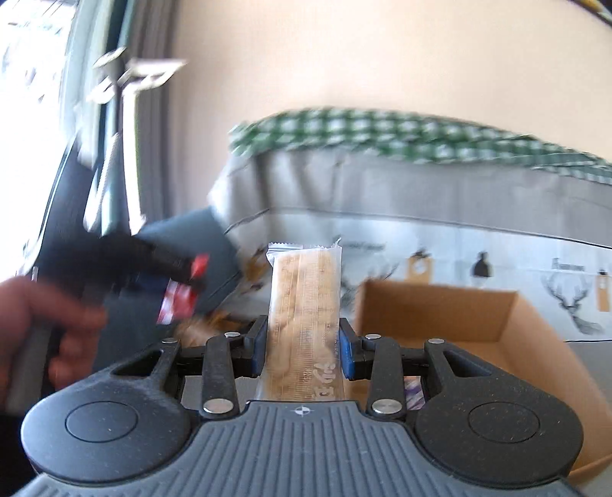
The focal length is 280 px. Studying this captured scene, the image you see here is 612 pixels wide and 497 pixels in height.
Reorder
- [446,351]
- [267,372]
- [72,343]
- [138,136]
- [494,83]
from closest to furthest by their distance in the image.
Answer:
1. [446,351]
2. [267,372]
3. [72,343]
4. [494,83]
5. [138,136]

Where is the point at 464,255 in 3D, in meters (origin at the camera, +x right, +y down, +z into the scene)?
(0.395, -0.001, 0.621)

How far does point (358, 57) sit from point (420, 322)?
797 mm

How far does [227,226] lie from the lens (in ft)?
2.101

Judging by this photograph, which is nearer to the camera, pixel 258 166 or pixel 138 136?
pixel 258 166

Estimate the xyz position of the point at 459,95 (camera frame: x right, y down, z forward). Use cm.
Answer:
(47.7, -48.9, 67.1)

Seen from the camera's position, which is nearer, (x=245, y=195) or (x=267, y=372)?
(x=267, y=372)

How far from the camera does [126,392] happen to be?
0.177ft

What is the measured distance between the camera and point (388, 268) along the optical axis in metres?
0.678

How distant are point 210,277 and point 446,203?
22.52 inches

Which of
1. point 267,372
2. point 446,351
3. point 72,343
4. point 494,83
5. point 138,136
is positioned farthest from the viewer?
point 138,136

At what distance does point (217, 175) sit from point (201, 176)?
0.079 meters

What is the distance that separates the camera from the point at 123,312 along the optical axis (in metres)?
0.330

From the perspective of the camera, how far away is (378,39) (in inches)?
27.52

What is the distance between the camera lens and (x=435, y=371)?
70mm

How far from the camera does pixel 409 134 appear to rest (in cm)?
62.9

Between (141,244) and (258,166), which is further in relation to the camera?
(258,166)

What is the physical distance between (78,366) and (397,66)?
38.69 inches

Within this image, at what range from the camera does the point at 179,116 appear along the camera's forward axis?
0.952m

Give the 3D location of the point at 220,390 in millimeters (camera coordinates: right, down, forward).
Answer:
(-20, 33, 63)

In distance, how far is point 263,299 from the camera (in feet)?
1.982

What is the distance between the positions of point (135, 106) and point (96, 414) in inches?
36.34

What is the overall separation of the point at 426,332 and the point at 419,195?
35.3 centimetres
